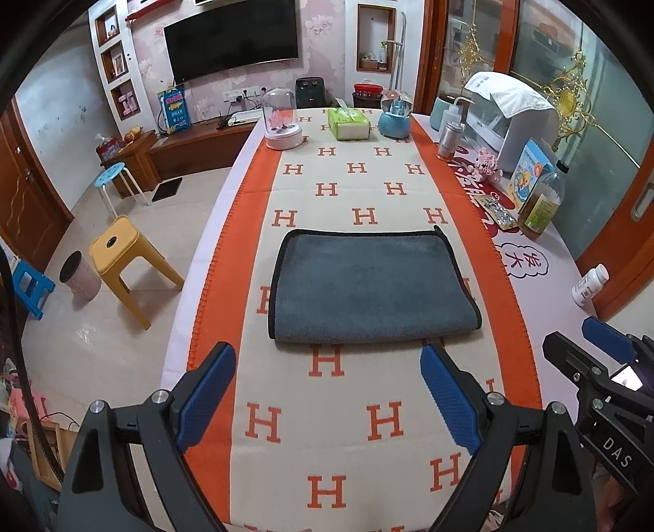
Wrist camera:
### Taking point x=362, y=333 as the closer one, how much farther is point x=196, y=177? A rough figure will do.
157 centimetres

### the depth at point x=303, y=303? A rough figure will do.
34 centimetres

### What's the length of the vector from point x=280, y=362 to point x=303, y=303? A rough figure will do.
8 centimetres

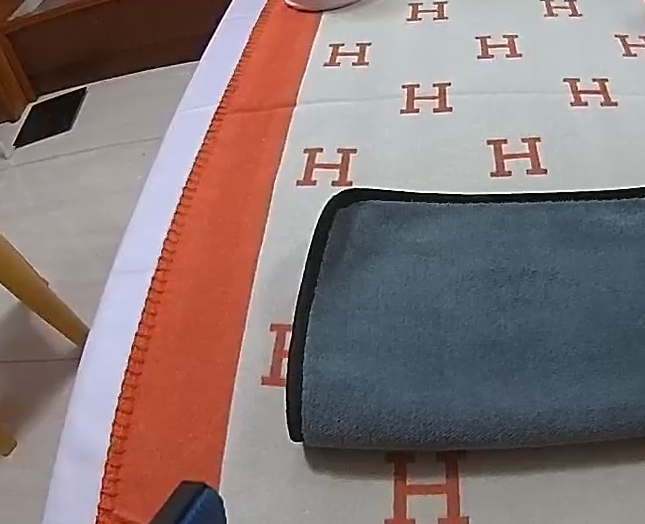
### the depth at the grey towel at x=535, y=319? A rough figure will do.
35 centimetres

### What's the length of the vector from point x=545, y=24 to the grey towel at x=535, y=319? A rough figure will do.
39 centimetres

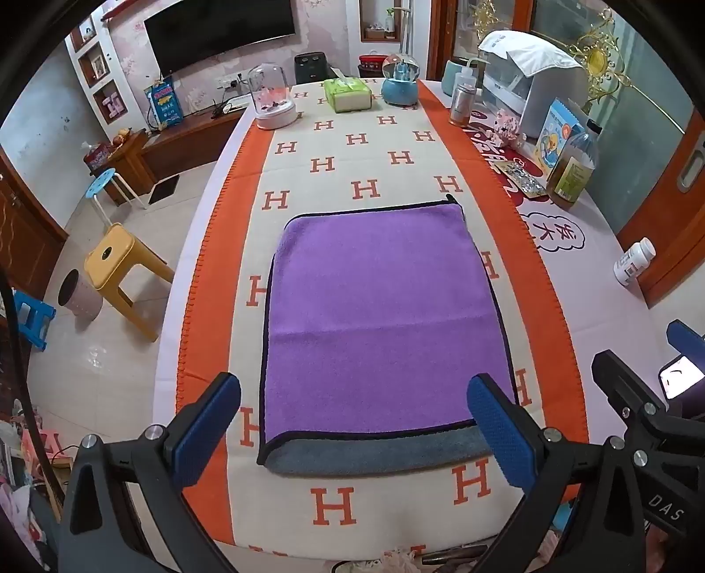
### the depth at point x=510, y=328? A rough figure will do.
30 centimetres

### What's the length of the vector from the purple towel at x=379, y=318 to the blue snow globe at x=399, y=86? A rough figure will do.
62 centimetres

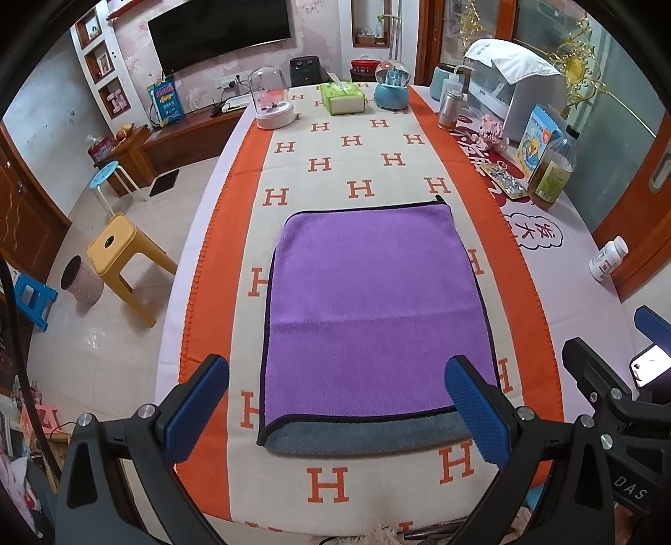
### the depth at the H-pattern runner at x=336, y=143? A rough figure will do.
51 centimetres

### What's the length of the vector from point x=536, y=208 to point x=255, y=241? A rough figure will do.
56 centimetres

